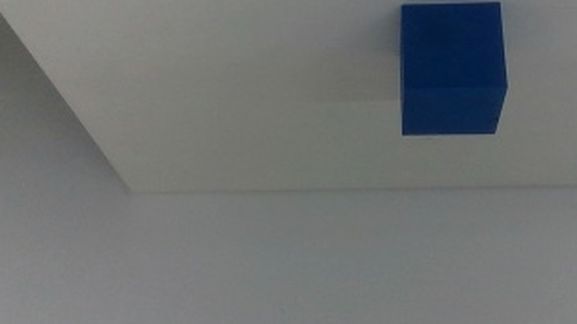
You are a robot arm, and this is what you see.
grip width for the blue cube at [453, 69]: 2.0 in
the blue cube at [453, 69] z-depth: 16.0 in
